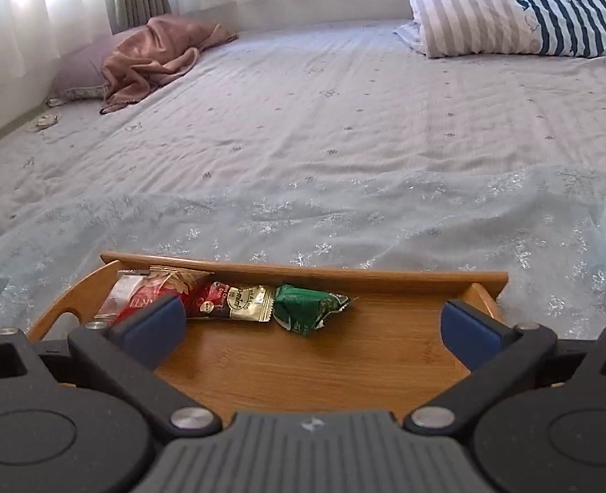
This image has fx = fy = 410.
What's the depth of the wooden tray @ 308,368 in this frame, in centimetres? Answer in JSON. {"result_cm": 28}
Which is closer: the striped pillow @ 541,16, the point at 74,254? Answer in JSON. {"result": "point at 74,254"}
